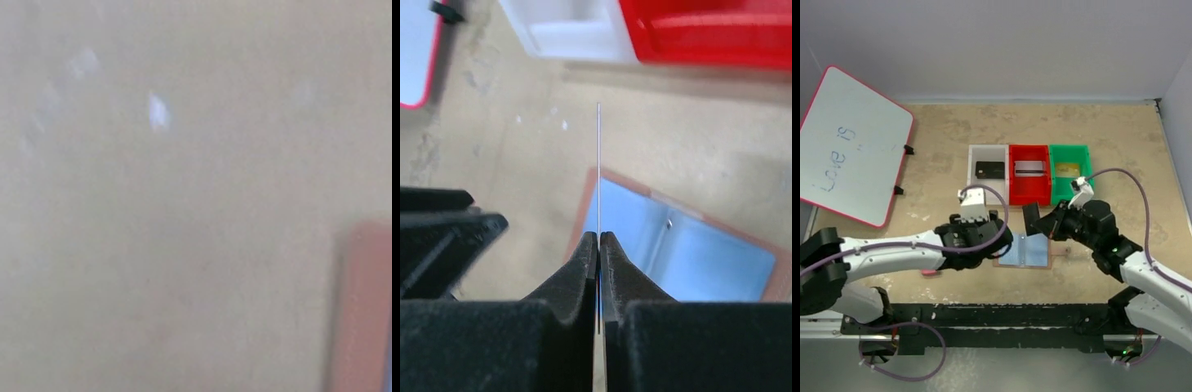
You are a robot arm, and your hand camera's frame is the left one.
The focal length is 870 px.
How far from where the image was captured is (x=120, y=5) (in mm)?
226

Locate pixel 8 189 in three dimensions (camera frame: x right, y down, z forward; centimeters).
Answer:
(-4.5, -0.1, 21.9)

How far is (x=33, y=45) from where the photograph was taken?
0.223 m

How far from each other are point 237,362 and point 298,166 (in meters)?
0.052

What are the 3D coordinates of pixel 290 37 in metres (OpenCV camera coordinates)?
(0.025, -0.040, 0.227)

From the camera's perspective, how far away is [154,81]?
22.4cm

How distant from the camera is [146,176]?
22.2 centimetres

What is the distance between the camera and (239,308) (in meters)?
0.220

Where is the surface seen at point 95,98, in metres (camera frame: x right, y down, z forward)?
(-0.024, -0.024, 0.223)

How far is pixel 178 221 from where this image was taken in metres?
0.221

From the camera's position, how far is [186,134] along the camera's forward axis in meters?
0.223

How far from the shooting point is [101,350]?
217mm

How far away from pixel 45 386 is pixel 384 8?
0.130 m

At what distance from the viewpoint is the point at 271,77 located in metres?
0.226
